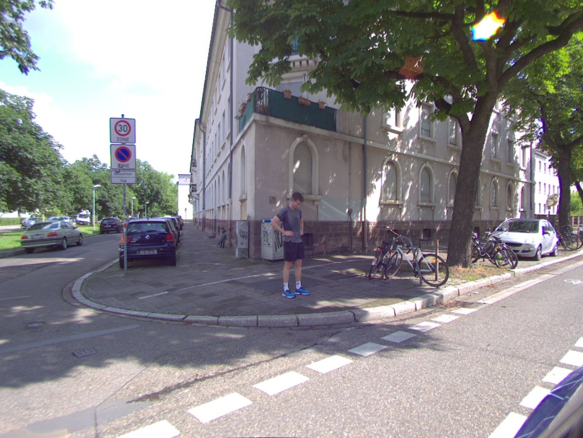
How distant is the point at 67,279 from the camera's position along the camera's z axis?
8331mm

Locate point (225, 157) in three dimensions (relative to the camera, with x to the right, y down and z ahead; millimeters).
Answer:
(-3213, -2885, 17332)

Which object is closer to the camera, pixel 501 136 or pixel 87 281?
pixel 87 281

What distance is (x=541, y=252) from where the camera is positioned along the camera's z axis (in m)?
13.4

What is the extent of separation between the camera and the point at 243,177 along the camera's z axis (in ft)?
42.0

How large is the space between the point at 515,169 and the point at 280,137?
2232 cm

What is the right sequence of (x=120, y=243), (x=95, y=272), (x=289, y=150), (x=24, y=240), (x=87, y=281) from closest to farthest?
(x=87, y=281), (x=95, y=272), (x=120, y=243), (x=289, y=150), (x=24, y=240)

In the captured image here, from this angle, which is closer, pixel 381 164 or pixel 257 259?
pixel 257 259

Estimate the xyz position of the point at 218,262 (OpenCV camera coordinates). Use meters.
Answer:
(-2.12, 1.20, 10.34)

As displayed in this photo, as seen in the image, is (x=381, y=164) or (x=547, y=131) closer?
(x=381, y=164)

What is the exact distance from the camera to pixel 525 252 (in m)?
13.3

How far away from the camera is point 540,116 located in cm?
2008

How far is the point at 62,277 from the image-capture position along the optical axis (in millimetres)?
8568

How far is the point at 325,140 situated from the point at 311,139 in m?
0.77

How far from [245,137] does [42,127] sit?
19.4 metres

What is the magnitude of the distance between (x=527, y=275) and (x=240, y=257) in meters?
7.82

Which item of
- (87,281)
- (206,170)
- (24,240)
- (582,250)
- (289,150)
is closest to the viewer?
(87,281)

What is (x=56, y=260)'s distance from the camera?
11950 millimetres

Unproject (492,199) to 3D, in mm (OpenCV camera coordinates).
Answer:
(12448, -1143, 23302)

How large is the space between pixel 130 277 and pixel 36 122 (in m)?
20.6

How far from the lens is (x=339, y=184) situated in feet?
42.7

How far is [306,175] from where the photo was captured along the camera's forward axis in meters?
12.0

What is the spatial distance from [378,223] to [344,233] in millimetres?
2197
